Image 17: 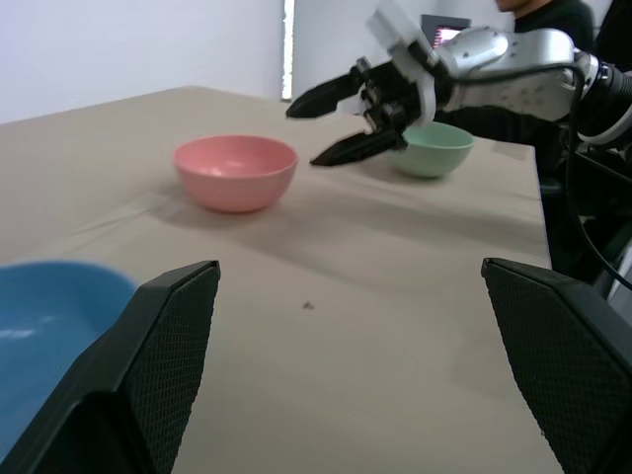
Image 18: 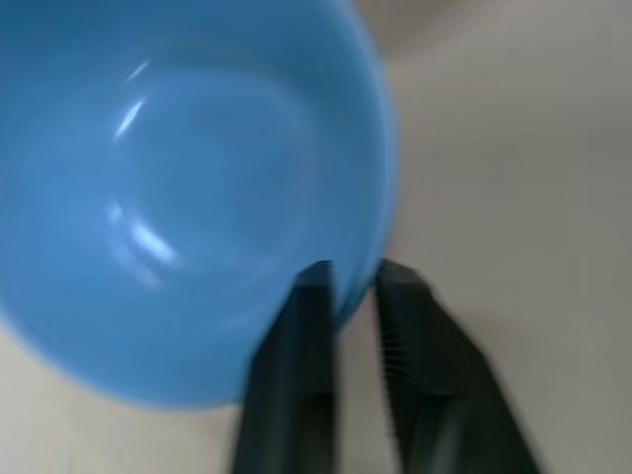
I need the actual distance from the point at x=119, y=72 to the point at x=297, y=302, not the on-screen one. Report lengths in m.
My estimate is 0.106 m.
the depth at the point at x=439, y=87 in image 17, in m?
About 0.343 m.
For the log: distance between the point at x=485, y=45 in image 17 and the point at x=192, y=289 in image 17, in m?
Straight line: 0.373 m.
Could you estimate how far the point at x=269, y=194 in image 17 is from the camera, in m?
That's 0.401 m.
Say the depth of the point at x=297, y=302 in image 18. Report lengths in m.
That's 0.075 m.
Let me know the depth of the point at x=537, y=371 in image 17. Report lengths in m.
It's roughly 0.078 m from the lens.
